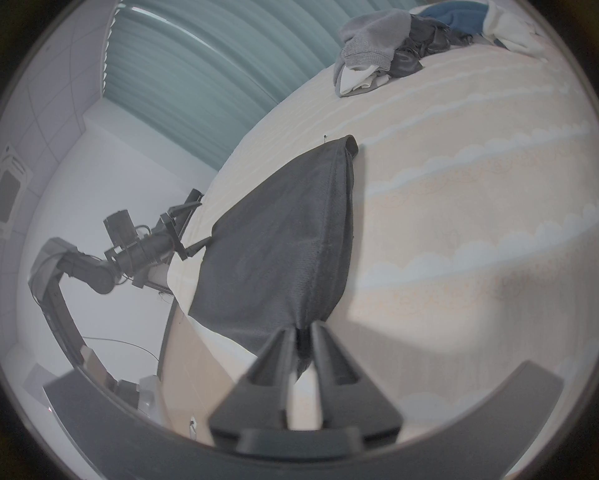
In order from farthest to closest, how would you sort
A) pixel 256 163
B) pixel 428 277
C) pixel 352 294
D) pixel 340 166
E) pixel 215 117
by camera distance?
pixel 215 117 > pixel 256 163 > pixel 340 166 > pixel 352 294 > pixel 428 277

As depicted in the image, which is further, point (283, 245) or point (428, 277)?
point (283, 245)

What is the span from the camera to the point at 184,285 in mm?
417

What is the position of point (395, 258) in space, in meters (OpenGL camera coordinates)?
(0.061, -0.012, -0.094)

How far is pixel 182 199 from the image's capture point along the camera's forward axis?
2.173m

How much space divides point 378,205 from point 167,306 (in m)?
3.081

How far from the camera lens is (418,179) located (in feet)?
0.336

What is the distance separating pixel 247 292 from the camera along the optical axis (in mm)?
149

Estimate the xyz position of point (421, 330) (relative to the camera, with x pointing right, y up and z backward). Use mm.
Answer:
(64, -47, -66)

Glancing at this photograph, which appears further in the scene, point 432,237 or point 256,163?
point 256,163

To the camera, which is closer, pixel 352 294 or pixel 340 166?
pixel 352 294

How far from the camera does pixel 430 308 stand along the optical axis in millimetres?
68

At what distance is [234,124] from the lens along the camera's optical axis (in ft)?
5.189

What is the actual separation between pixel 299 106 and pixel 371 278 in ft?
2.098

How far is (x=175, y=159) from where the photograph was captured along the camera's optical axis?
1.919 m

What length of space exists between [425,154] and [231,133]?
2248 mm

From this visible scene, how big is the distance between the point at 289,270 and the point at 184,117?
2.536 meters

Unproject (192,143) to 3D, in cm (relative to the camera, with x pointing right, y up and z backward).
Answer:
(-155.7, 140.0, -187.7)

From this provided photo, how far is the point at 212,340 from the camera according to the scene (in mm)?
199

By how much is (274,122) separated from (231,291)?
0.742m

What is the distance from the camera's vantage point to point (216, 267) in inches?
8.83

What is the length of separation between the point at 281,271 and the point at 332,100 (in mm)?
402

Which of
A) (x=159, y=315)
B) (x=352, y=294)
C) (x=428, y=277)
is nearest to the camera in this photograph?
(x=428, y=277)
